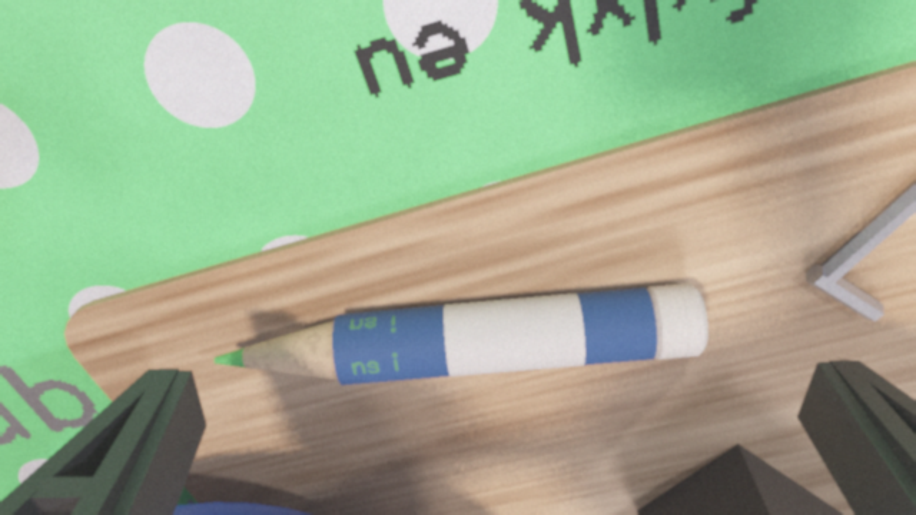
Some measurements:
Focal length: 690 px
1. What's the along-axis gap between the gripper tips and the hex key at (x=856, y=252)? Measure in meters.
0.020
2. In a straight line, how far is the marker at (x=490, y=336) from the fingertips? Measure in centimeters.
1.3
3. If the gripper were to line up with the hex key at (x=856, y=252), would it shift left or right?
right
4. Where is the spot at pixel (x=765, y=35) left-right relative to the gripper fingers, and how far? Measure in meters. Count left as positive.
-0.041
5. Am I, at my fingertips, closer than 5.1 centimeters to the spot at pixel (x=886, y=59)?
No.
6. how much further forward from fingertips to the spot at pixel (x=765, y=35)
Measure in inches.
1.0
